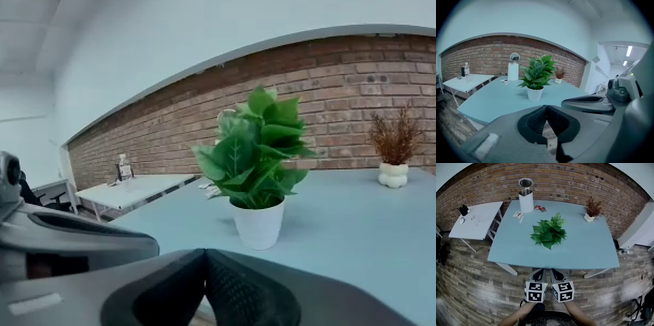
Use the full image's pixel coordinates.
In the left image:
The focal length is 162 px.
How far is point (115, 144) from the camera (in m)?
1.592
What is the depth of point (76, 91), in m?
1.705
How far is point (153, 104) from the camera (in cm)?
118.0
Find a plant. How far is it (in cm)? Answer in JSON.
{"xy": [256, 166], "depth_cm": 24.4}
